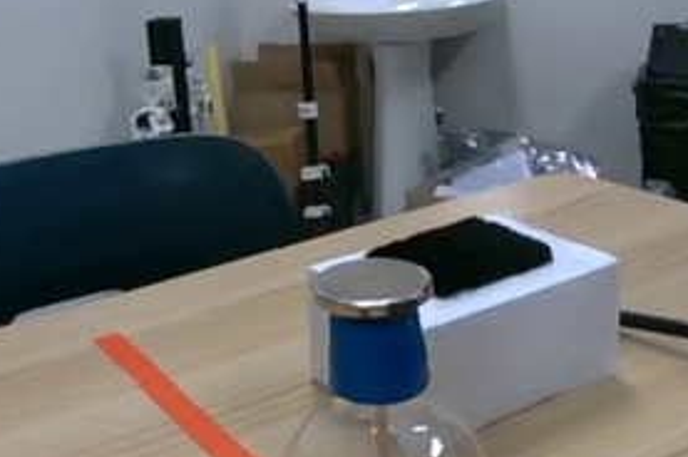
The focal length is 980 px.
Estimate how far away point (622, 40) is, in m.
2.708
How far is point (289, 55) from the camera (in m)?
2.929
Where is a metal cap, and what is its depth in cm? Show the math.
Position in the image: (373, 286)
Endpoints: (314, 289), (430, 289)
Size in the image = 430 - 314 = 116 px
Physical size ≈ 4.5 cm
Depth = focal length * physical size / size in the image = 980 * 4.5 / 116 = 38.0 cm
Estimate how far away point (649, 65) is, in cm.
258.9
